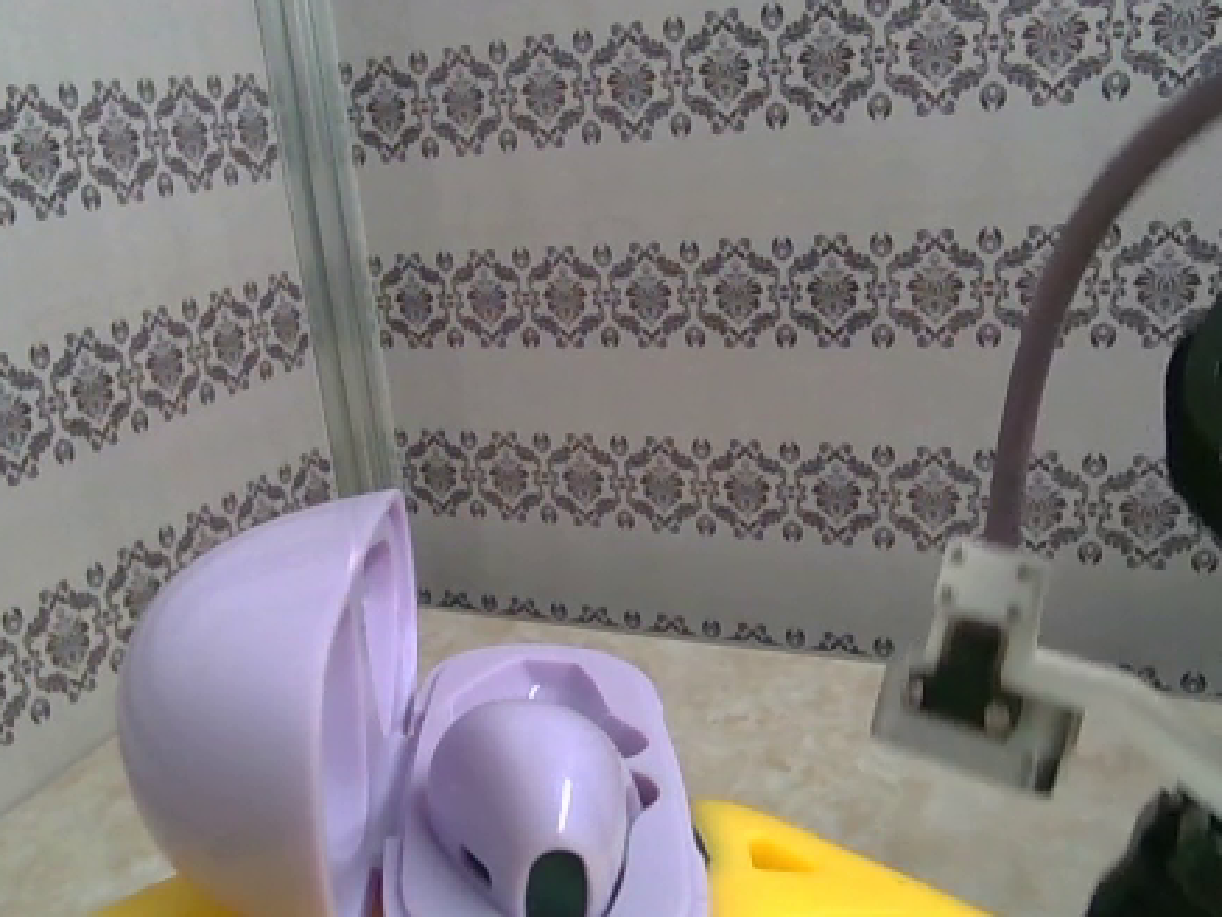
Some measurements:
Operator: Suppose the frame gets spun around a half turn. Would the lid then be to the right or left of the lilac earbud @ (529, 781)?
Robot: Right.
Operator: In a photo editor, should I drag the lid left or right to bring it horizontally closer to the lilac earbud @ (529, 781)?
Robot: Right.
